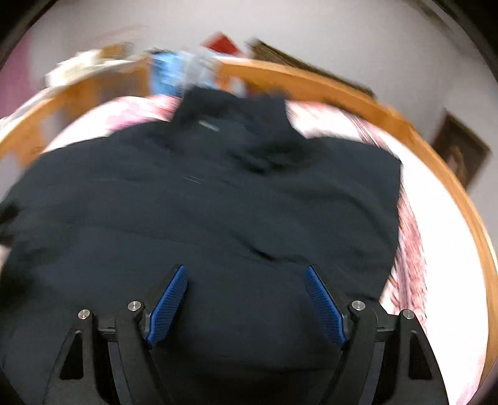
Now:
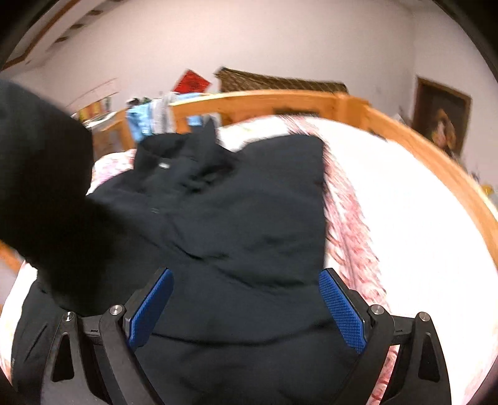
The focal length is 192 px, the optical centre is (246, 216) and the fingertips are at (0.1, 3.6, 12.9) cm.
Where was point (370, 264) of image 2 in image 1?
[422, 293]
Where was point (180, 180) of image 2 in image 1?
[235, 152]
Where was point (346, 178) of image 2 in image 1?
[409, 205]
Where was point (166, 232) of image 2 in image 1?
[223, 214]
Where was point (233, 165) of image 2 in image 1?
[310, 154]
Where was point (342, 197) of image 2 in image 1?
[405, 223]
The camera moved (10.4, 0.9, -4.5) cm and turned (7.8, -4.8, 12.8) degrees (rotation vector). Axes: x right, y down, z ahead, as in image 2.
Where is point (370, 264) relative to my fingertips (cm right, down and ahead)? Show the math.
Match in image 1: (422, 293)
Lens distortion: too large to triangulate
Depth by eye ≈ 15.4 cm
Right of the camera ≈ 12.1 cm
Down from the camera ≈ 4.7 cm
Offset = (right, down, depth) - fingertips = (12.1, 4.7, 15.4) - (0.1, 3.6, 12.9) = (12.0, 1.1, 2.5) cm
Would the fingertips close on that exact spot? no
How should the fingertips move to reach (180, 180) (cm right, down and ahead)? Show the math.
Match in image 1: (235, 152)
Lens distortion: small
Without the rotation = (235, 152) rotated by (-7.8, 4.8, -12.8) degrees = (241, 182)
Shift in x = 241 - 180 = 61 px
Pixels from centre = 241 - 246 = -5 px
Depth = (focal length * move right - pixels from centre * move ahead) / shift = (192 * 10.4 - (-5) * (-4.5)) / 61 = (1996.8 - 22.5) / 61 = 1974.3 / 61 = 32.4 cm
Right of the camera ≈ -11.8 cm
Down from the camera ≈ -6.3 cm
Offset = (right, down, depth) - fingertips = (-11.8, -6.3, 32.4) - (0.1, 3.6, 12.9) = (-11.9, -9.9, 19.5) cm
Would the fingertips close on that exact spot? no
